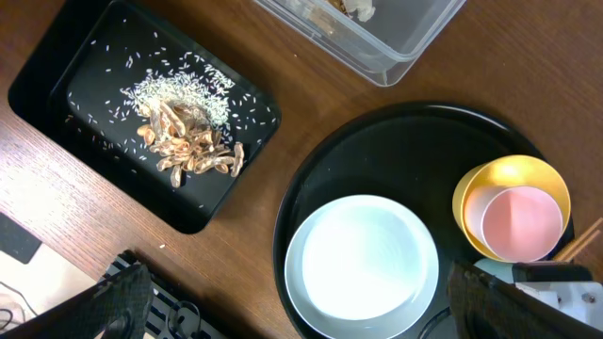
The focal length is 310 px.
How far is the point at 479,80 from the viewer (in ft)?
1.241

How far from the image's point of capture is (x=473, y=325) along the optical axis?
0.083 meters

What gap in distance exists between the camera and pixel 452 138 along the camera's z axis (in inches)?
14.94

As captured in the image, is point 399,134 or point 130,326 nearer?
point 130,326

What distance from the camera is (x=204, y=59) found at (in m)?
0.373

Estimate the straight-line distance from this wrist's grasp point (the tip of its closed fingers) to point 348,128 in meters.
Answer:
0.293

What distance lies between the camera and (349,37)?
346 mm

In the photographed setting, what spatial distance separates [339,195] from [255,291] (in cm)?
16.7

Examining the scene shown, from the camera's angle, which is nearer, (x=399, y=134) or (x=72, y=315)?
(x=72, y=315)

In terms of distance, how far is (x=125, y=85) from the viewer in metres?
0.378

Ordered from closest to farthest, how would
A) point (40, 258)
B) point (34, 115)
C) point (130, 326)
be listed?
point (130, 326) → point (34, 115) → point (40, 258)

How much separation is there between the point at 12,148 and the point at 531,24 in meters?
0.672

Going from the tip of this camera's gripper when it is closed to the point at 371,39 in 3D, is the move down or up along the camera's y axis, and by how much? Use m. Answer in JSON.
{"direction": "up", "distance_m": 0.152}

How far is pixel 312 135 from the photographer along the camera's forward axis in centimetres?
38.4

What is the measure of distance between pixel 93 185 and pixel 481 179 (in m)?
0.470

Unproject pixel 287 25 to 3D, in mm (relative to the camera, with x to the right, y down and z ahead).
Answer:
(-19, -178, 374)

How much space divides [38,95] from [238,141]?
9.80 inches

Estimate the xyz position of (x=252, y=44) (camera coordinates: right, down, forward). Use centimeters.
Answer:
(-6.2, -15.5, 37.7)

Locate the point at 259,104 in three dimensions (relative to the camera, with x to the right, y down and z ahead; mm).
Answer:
(-54, -81, 378)

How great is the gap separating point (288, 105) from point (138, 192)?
0.216 meters

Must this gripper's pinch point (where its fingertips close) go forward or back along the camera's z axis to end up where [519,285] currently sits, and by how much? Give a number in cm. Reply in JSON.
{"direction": "forward", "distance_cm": 12.4}

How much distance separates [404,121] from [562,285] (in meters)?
0.225

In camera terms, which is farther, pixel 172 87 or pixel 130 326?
pixel 172 87

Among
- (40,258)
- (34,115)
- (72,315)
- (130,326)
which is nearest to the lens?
(72,315)

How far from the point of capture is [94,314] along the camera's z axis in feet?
0.228

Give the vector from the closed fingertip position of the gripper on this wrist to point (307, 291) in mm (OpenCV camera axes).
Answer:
(7, 122, 297)

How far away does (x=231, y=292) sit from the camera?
400 mm
